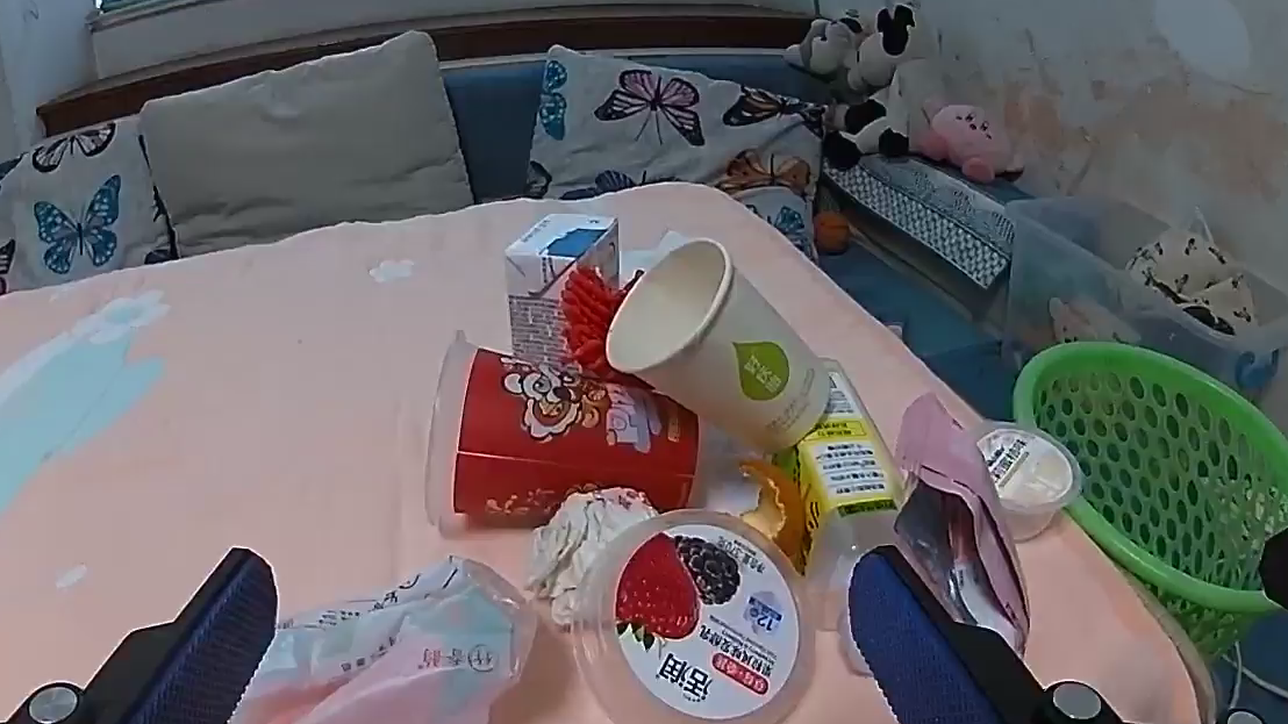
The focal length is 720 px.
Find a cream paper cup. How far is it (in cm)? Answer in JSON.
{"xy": [722, 355], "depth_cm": 27.0}
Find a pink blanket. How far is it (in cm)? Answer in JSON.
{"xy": [210, 401], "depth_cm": 44.4}
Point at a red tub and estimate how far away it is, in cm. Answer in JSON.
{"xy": [559, 447], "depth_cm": 30.0}
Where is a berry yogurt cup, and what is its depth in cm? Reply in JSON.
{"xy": [699, 628], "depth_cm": 23.5}
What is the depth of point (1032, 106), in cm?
108.2
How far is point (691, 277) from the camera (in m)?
0.31
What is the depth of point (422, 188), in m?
1.28
